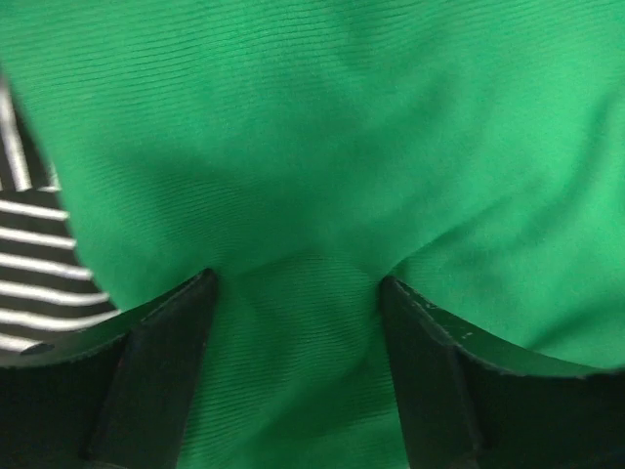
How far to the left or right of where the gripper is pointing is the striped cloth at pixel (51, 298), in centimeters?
left 9.0

